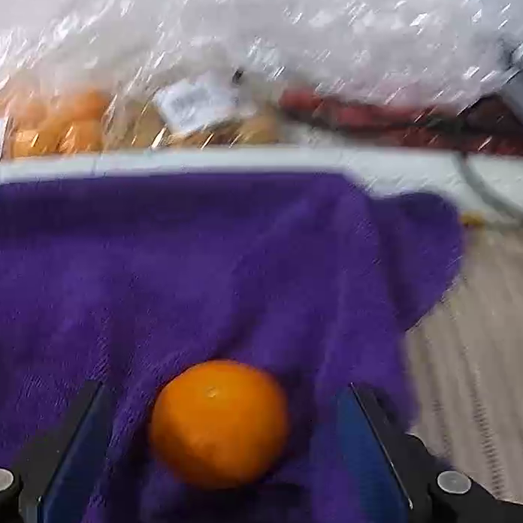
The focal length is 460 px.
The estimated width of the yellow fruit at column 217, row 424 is 3.9 cm.
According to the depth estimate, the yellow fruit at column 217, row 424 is 11.9 cm from the camera.
